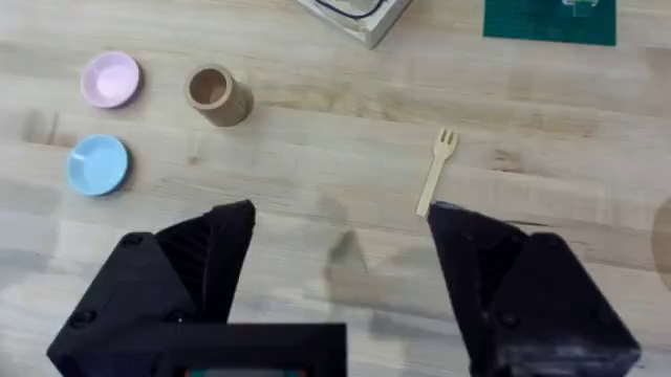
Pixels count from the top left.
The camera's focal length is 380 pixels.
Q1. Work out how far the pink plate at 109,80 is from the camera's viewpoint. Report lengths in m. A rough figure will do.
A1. 0.51 meters.

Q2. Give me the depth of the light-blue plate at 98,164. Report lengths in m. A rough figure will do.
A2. 0.49 meters.

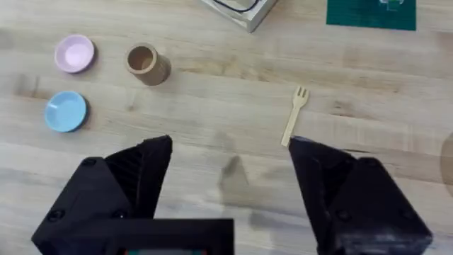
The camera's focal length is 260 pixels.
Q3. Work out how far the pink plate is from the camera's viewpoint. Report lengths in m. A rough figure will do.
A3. 0.51 meters.

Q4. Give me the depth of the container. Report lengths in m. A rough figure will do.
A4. 0.48 meters.

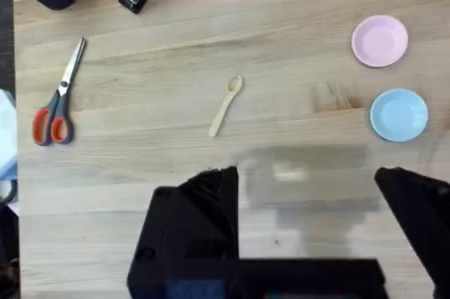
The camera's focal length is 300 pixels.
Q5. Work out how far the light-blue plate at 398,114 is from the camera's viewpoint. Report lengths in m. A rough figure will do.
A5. 0.45 meters.

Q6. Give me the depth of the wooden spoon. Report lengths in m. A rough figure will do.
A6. 0.50 meters.

